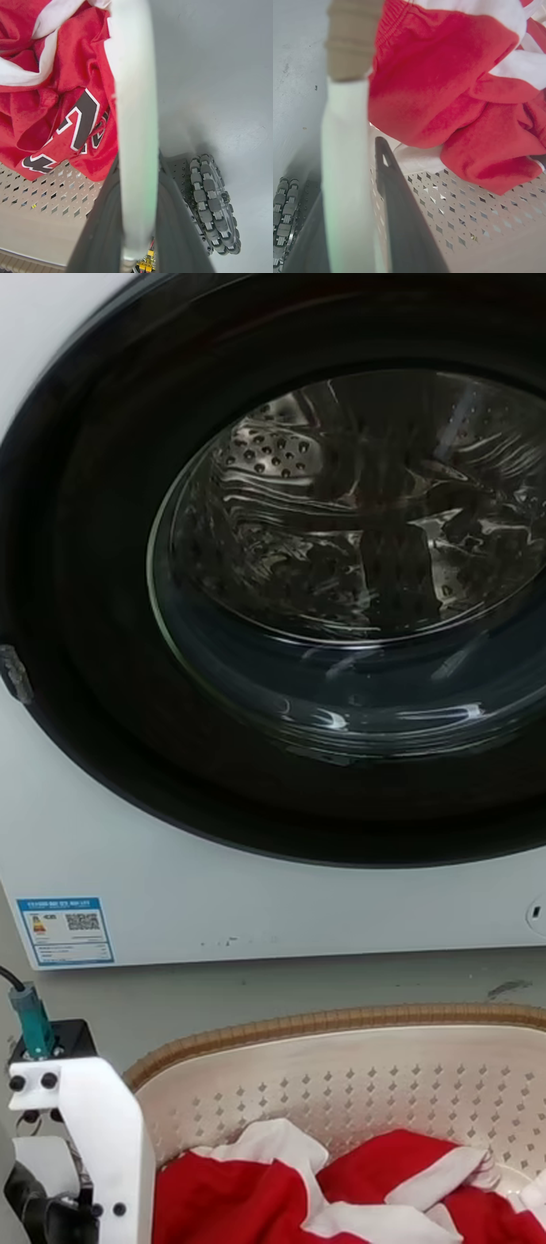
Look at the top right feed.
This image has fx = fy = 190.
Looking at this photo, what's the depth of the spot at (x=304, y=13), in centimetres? 30.9 cm
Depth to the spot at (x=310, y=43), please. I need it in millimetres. 330 mm
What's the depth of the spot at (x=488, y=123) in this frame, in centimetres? 20.3 cm
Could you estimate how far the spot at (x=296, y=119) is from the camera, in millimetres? 360 mm
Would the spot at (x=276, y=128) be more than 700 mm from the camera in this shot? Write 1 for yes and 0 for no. 0
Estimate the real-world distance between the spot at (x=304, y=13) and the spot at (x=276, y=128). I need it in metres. 0.238 m
